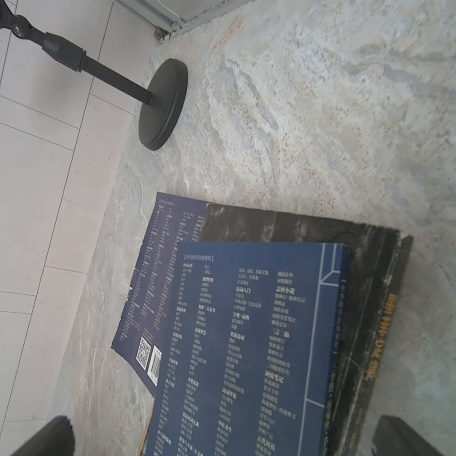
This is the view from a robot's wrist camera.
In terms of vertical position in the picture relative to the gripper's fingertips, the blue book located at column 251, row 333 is further up.
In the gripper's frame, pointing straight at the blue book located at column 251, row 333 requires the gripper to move down.
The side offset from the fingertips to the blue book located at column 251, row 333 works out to 1.2 cm right.
